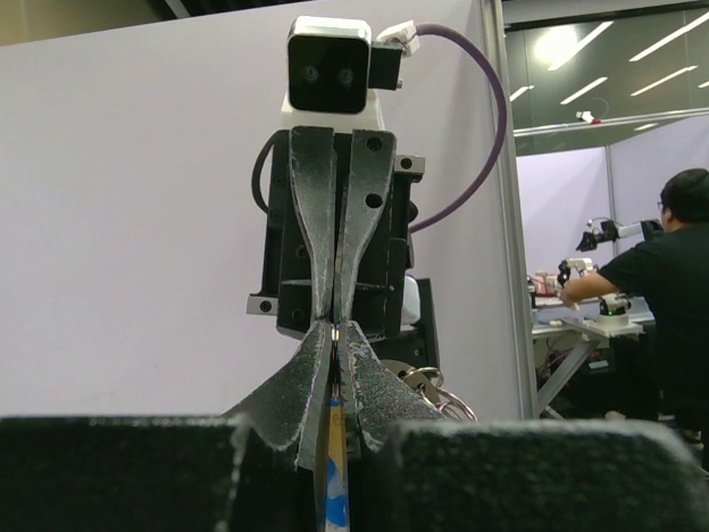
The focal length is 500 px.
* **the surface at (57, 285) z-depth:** 0.82 m
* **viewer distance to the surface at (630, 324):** 1.84 m
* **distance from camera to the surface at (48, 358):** 0.83 m
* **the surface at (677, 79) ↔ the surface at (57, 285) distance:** 3.85 m
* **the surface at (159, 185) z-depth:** 0.81 m
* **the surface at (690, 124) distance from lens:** 2.39 m
